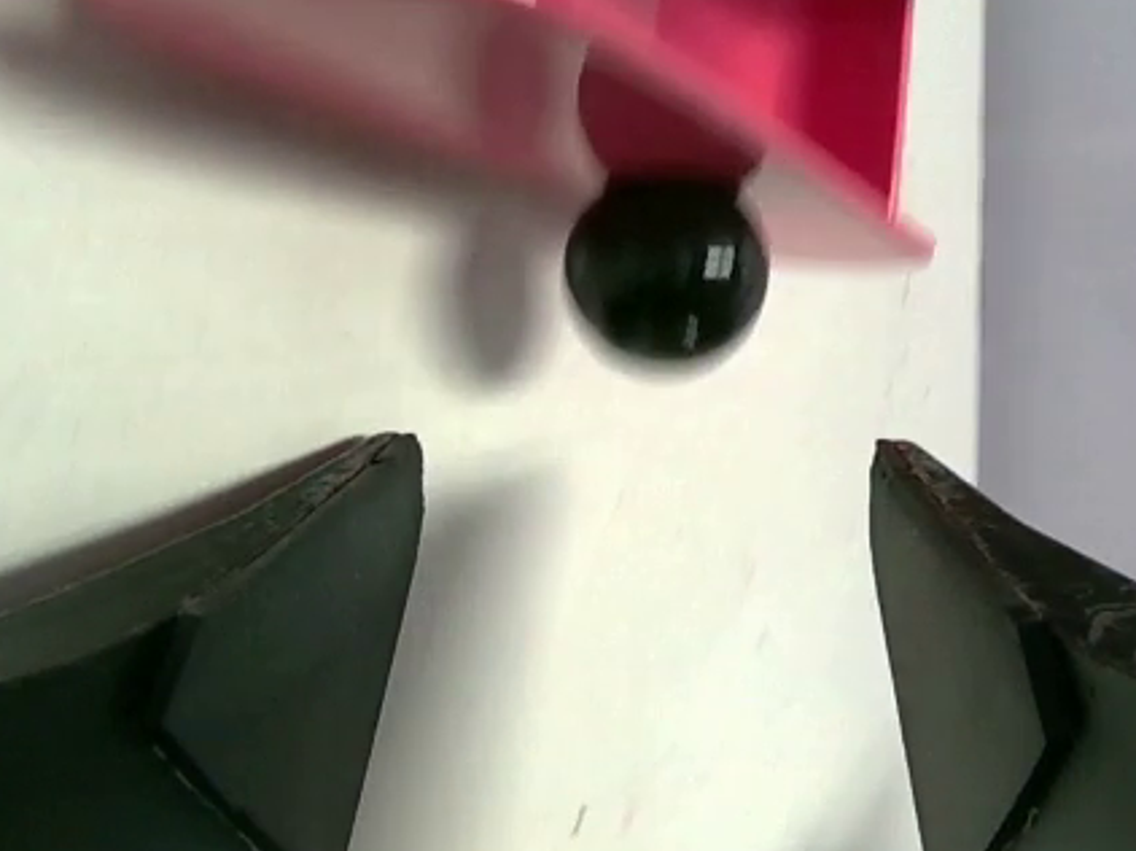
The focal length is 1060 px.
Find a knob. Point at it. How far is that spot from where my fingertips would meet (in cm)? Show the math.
Where the fingertips would meet: pixel (638, 460), depth ≈ 14.9 cm
Knob: pixel (663, 257), depth ≈ 15.0 cm
Forward = object depth − fingertip depth = 15.0 − 14.9 = 0.1 cm
Right of the fingertips ≈ 0.3 cm
Down from the fingertips ≈ -2.9 cm
Distance = √(forward² + right² + down²) = √(0.1² + 0.3² + (-2.9)²) = 2.9 cm
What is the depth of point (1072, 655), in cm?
7.3
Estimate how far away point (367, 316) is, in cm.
14.8
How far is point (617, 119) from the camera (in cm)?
12.6
